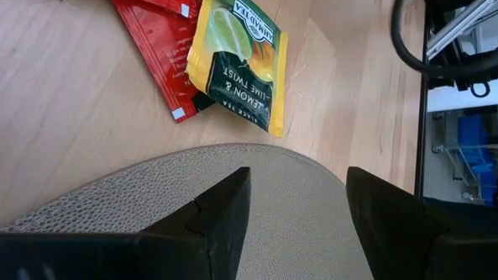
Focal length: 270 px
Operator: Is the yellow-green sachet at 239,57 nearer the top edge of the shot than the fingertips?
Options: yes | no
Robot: yes
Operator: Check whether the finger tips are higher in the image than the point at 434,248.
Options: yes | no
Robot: yes
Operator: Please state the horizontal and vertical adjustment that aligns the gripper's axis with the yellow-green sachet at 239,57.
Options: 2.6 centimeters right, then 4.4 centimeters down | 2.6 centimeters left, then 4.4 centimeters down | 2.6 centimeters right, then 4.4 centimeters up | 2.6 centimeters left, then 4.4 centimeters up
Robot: 2.6 centimeters left, then 4.4 centimeters up
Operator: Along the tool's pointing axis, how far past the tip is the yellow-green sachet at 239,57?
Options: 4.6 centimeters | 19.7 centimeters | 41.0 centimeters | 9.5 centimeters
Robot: 4.6 centimeters
